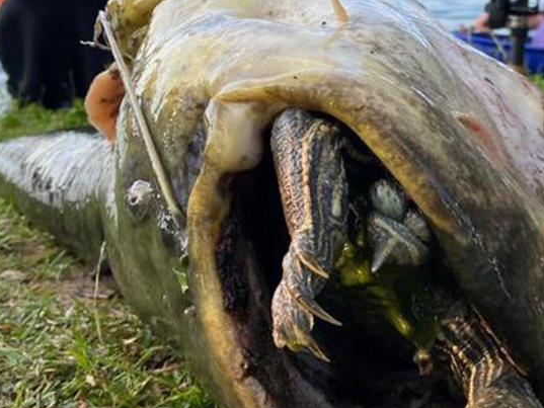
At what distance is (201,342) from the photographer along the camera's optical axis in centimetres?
159

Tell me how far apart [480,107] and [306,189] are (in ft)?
1.53

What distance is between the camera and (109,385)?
6.66 ft

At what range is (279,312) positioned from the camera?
1.31 metres

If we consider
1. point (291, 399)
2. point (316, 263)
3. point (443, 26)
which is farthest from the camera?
point (443, 26)

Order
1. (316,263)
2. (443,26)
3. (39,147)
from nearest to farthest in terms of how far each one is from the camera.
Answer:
(316,263)
(443,26)
(39,147)

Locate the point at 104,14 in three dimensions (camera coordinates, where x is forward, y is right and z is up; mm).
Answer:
(2160, -327, 371)

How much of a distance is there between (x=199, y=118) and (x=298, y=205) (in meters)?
0.28

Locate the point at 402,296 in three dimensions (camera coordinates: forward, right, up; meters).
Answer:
(1.49, 0.18, -0.13)

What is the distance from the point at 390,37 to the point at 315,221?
0.42m

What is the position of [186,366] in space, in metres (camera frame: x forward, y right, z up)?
(1.94, -0.15, -0.29)

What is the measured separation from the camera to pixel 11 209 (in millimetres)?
3338

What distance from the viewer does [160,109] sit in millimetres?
1644

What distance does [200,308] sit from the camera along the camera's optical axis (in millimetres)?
1558

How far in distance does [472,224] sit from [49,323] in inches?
50.0

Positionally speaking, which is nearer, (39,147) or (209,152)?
(209,152)

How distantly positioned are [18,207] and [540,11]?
389cm

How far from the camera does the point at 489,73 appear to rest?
188 cm

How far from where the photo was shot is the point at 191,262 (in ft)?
5.09

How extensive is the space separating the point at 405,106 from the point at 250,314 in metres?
0.38

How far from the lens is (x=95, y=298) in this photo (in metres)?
2.22

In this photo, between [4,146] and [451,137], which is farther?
[4,146]
